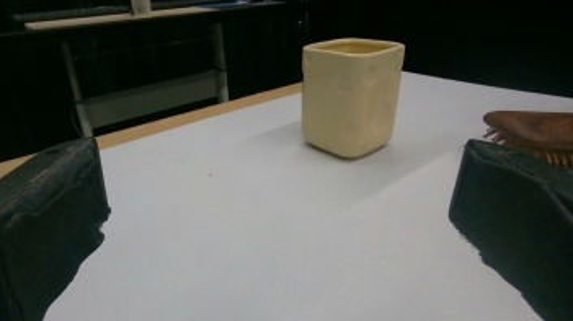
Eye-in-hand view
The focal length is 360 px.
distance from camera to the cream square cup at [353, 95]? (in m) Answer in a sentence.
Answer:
From where the picture was taken, the cream square cup at [353, 95] is about 0.339 m away.
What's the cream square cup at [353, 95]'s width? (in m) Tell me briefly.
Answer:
The cream square cup at [353, 95] measures 0.098 m across.
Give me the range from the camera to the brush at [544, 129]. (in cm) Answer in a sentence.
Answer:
From the viewpoint of this photo, the brush at [544, 129] is 35.7 cm away.
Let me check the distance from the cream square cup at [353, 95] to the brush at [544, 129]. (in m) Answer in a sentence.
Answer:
The distance from the cream square cup at [353, 95] to the brush at [544, 129] is 0.203 m.
